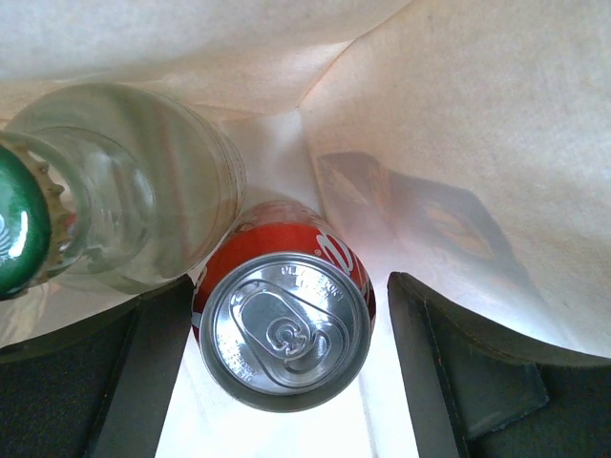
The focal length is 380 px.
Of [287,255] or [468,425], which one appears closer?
[468,425]

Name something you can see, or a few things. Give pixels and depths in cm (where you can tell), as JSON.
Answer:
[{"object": "clear bottle", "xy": [142, 190]}, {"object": "red can", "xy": [284, 330], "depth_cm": 11.2}]

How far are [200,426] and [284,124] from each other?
0.200m

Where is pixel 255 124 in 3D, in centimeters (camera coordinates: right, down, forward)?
(-2.9, -5.9, 20.1)

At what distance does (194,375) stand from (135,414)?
0.485 feet

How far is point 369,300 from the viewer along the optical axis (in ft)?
0.392

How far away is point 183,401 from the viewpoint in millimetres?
240

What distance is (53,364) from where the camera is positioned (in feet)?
0.219

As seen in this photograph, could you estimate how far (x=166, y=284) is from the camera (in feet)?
0.406

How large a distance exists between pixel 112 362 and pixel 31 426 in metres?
0.024

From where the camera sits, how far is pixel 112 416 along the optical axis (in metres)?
0.086

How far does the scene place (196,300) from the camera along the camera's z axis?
118 mm

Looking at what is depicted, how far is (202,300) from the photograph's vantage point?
4.50 inches

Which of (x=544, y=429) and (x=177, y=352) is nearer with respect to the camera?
(x=544, y=429)

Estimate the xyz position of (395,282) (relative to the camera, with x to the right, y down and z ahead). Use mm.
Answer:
(32, 18, 139)

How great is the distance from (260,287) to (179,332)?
4.1 centimetres

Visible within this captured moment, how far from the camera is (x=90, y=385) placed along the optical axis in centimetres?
7.7

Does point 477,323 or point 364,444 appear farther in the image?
point 364,444
